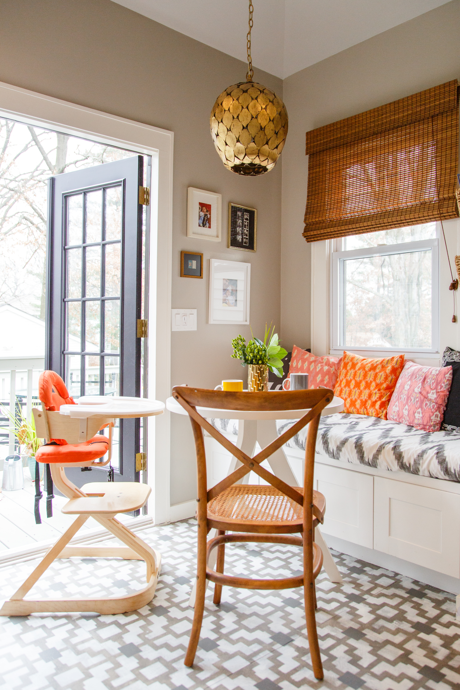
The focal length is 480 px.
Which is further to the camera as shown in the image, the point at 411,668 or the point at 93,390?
the point at 93,390

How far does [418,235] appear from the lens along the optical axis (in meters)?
2.77

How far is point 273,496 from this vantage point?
1757mm

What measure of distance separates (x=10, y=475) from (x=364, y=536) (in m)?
2.51

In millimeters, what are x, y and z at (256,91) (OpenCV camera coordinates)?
(88, -850, 1611)

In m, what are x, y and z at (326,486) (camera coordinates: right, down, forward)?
(0.47, 0.69, 2.32)

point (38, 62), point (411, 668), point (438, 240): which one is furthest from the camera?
point (438, 240)

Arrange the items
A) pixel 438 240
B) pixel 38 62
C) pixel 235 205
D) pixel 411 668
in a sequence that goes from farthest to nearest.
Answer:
pixel 235 205, pixel 438 240, pixel 38 62, pixel 411 668

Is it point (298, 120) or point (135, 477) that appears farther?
point (298, 120)

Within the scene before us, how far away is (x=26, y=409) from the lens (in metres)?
3.91

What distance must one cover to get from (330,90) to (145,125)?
4.29 ft

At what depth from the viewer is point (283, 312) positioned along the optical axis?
11.4ft

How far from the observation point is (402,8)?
2701mm

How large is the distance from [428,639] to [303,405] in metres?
0.99

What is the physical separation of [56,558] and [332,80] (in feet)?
10.4

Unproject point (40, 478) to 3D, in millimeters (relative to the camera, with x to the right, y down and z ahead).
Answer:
(-1341, 945, 3395)

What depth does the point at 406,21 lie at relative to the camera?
2.71 metres

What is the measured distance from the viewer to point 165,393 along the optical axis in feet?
9.01

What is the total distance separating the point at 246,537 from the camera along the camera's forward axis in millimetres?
1699

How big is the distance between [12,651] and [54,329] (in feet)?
6.26

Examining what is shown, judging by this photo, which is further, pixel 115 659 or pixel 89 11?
pixel 89 11

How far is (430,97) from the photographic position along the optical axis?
2.57 meters

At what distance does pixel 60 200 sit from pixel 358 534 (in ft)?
8.48
